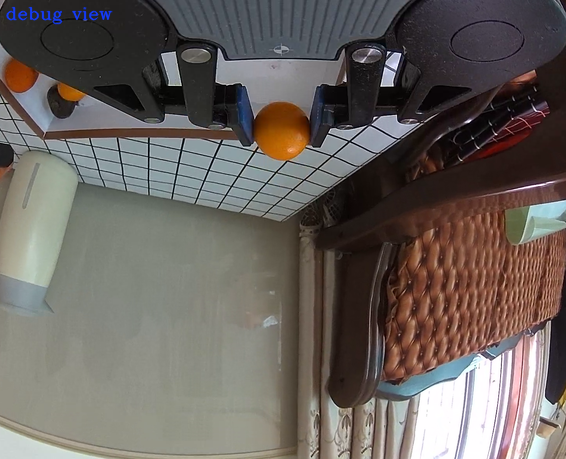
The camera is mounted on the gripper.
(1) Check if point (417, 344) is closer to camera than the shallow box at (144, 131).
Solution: no
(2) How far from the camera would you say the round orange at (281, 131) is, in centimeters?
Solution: 13.5
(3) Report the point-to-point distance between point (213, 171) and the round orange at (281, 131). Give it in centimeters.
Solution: 31.8
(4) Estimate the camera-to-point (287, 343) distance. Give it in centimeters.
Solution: 60.9
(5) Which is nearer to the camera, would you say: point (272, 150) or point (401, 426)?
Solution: point (272, 150)
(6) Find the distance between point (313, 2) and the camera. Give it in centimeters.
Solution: 4.2
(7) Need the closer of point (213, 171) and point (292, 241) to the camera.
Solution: point (213, 171)
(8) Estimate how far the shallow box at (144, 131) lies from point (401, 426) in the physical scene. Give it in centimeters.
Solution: 81.6
